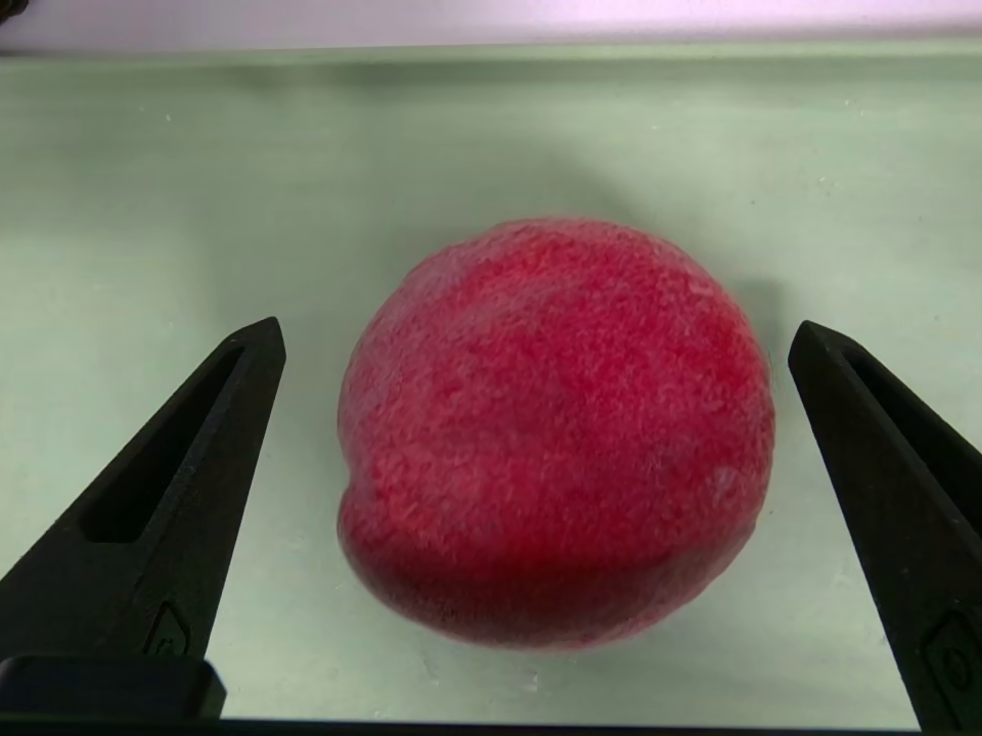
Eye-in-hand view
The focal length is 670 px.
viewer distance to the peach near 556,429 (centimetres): 7.8
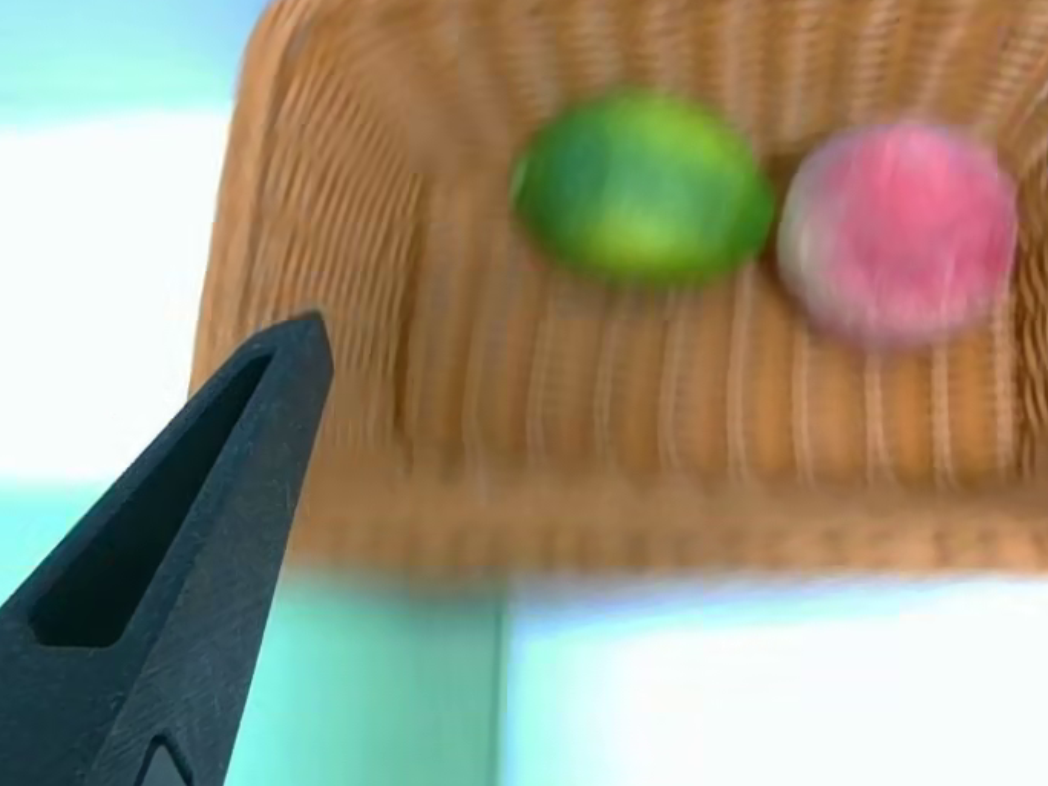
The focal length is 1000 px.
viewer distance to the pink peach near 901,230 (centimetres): 29.6
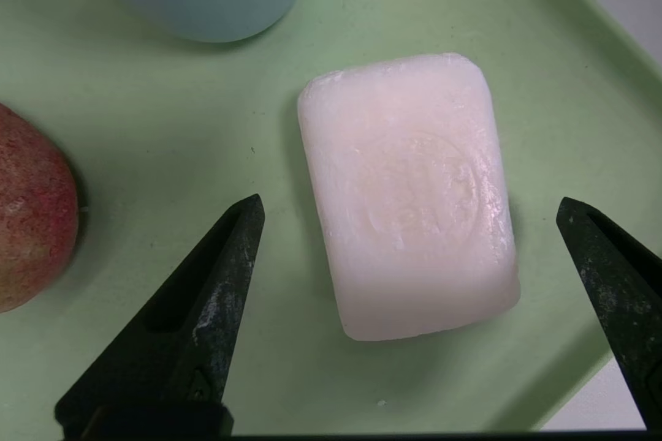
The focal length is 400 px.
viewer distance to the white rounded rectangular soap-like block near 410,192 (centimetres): 12.0
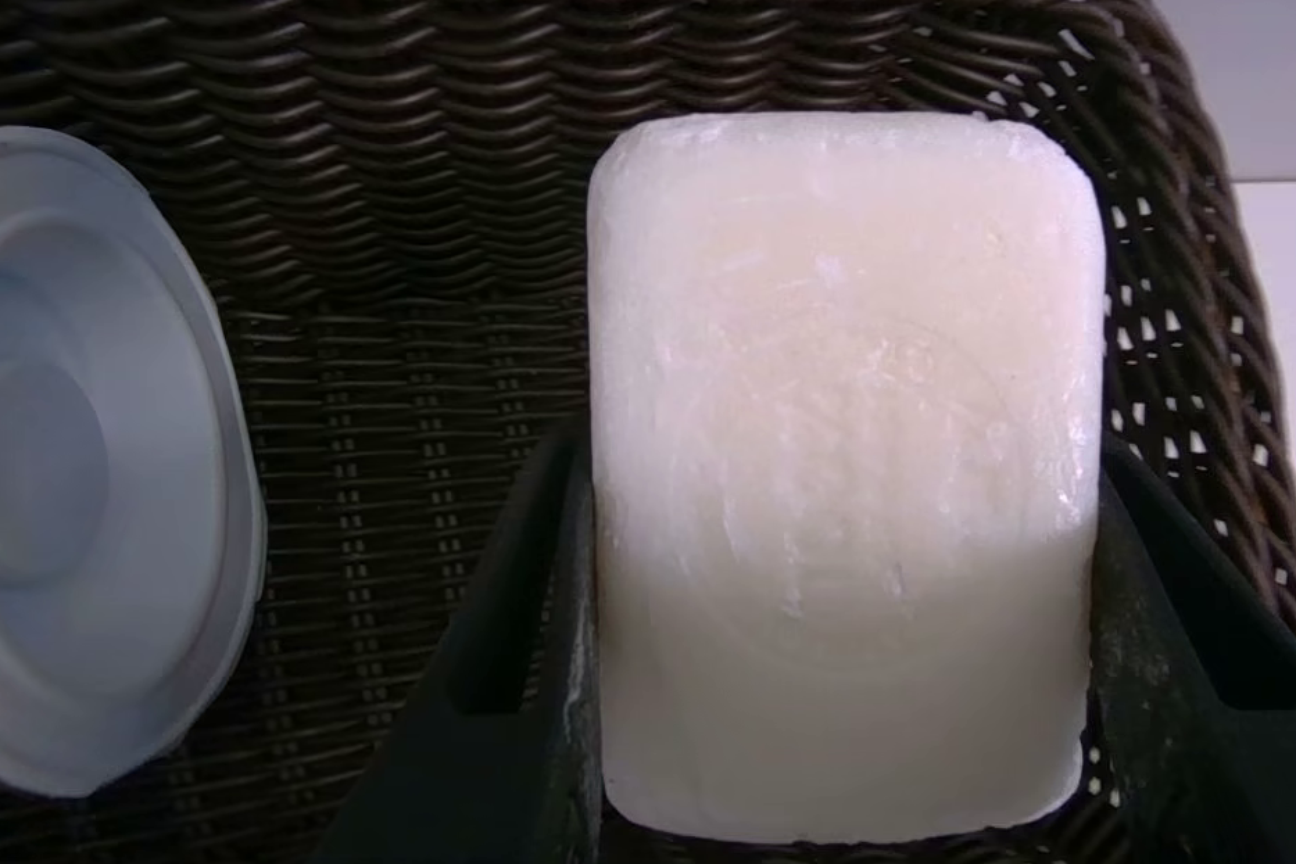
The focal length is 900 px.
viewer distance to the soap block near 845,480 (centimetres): 10.6
